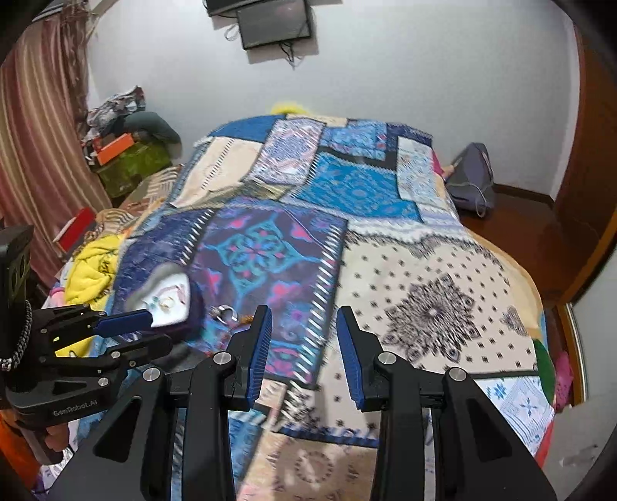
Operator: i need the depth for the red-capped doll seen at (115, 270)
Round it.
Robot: I can't tell, because I don't see any red-capped doll.
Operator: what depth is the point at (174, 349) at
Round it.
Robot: Looking through the camera, the point at (174, 349) is about 22 cm away.
